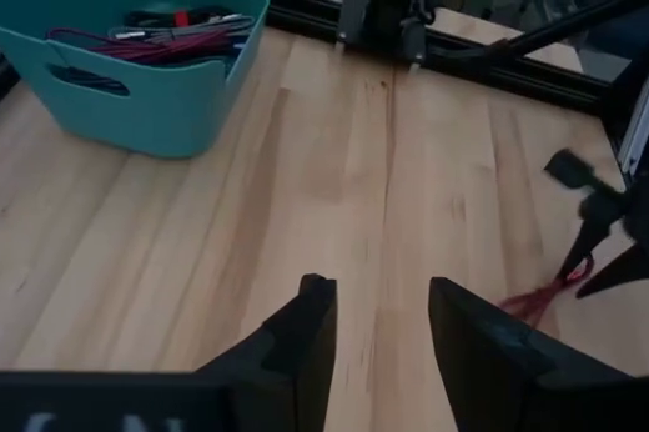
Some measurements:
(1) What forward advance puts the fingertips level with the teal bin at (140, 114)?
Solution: About 25.0 cm
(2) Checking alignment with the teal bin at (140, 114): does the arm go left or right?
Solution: Left
